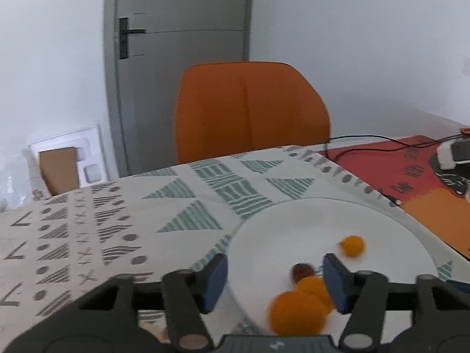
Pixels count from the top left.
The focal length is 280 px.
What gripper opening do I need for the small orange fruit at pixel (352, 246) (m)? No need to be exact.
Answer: I'd estimate 0.03 metres.
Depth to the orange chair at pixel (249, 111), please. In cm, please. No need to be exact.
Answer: Around 78 centimetres.
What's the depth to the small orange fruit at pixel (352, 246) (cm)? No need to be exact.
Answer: Estimated at 29 centimetres.
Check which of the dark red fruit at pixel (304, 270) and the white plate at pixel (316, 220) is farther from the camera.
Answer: The white plate lies farther out.
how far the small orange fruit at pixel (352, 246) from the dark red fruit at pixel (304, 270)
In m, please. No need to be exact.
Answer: Approximately 0.07 metres.
